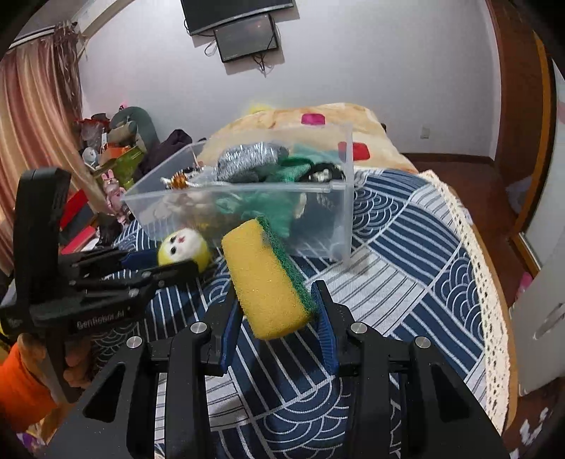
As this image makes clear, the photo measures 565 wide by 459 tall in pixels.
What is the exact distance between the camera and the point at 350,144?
0.174m

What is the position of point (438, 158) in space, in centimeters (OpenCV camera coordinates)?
(137.2, -63.9, 138.1)

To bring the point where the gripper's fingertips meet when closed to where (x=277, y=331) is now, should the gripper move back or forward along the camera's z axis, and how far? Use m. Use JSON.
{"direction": "back", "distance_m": 0.039}

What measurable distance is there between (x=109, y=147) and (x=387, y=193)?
191.6cm

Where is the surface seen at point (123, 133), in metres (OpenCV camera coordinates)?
(-1.227, -0.814, 1.305)

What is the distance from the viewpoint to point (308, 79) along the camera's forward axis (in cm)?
118.4

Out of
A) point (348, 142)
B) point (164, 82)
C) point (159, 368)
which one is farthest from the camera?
point (164, 82)

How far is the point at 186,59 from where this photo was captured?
1101mm

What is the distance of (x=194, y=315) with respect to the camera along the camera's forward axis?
0.162 metres

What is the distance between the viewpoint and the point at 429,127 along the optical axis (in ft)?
4.065

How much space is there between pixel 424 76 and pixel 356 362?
181.8 centimetres

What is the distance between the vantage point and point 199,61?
112.0cm

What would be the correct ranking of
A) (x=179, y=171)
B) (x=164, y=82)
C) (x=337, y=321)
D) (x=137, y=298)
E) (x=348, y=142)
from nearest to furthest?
(x=337, y=321), (x=137, y=298), (x=348, y=142), (x=179, y=171), (x=164, y=82)

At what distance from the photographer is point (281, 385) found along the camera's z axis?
0.109 metres

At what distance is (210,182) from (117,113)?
1.986 meters

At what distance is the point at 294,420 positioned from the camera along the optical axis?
9.0cm

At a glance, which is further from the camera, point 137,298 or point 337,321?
point 137,298

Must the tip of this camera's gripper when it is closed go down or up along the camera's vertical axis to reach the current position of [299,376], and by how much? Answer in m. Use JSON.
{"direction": "down", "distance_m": 0.049}

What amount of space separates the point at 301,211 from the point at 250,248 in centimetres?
5.2

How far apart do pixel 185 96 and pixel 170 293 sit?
1.671 meters

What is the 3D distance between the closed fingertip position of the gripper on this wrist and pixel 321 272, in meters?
0.054

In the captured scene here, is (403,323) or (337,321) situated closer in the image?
(337,321)

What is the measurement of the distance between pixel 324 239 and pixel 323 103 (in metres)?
1.481

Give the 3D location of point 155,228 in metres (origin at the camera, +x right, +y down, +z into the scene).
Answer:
(-0.141, -0.007, 0.227)

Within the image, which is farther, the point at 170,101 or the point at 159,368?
the point at 170,101

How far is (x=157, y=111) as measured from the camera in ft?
4.508

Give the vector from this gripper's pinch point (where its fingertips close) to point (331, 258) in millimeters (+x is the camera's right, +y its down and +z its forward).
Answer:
(44, -17, 45)
